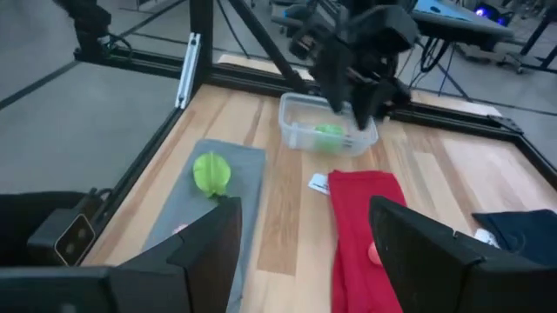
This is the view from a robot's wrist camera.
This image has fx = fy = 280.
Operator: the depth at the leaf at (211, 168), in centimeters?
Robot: about 37.4 cm
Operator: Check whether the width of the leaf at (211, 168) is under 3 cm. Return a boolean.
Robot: false
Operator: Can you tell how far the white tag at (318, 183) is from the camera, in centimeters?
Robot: about 44.6 cm
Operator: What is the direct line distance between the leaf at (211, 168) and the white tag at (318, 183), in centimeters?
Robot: about 16.9 cm
